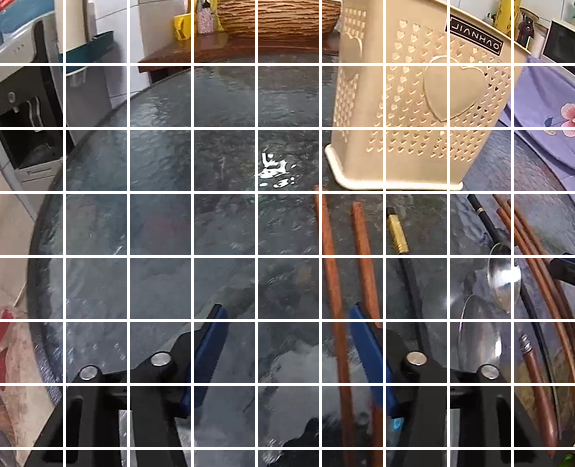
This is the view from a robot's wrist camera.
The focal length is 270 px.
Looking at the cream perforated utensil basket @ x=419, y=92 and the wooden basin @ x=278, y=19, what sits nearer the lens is the cream perforated utensil basket.
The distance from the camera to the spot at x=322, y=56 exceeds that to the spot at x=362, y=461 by 413 millimetres.
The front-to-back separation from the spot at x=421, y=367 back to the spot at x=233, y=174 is 148 millimetres.
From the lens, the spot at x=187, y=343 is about 79 millimetres away.
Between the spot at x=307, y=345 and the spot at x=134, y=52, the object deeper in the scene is the spot at x=134, y=52.
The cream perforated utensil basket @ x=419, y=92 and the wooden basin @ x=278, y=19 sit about 614 millimetres from each other.
